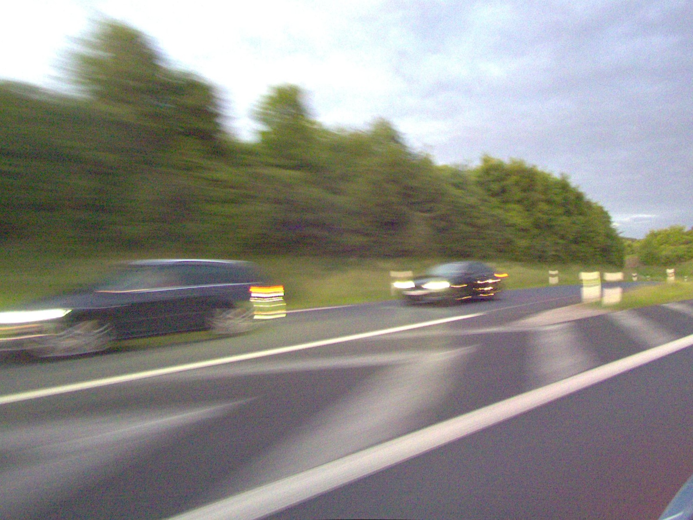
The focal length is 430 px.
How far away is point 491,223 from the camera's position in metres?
34.9

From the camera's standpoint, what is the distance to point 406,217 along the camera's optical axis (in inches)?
1043

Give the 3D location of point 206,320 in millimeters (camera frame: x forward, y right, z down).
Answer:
(7982, -2529, 1068)

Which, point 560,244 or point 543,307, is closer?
point 543,307

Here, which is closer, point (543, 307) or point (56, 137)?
point (543, 307)

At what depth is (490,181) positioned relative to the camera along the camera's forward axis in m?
41.0

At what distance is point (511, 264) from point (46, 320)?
1306 inches

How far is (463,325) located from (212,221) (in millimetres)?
12238

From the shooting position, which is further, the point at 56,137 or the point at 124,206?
the point at 124,206

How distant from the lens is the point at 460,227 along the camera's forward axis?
30.6m

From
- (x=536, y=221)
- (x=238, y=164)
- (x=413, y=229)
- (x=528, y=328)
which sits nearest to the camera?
(x=528, y=328)

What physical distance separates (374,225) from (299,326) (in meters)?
15.2

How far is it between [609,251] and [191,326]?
228 ft

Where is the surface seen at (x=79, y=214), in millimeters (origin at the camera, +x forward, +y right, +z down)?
(14938, -8993, -1472)

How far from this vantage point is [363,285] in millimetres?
18109

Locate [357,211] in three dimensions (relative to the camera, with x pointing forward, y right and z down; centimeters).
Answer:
(2332, 64, -255)

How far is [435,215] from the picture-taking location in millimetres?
28983

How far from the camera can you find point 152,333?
7.31 metres

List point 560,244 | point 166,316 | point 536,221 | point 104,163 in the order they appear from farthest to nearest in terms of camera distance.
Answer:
point 560,244 > point 536,221 > point 104,163 > point 166,316

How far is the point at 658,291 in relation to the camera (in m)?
15.5

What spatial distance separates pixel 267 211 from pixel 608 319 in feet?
44.8

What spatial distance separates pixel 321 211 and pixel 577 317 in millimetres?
13989

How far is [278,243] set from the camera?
20299 mm
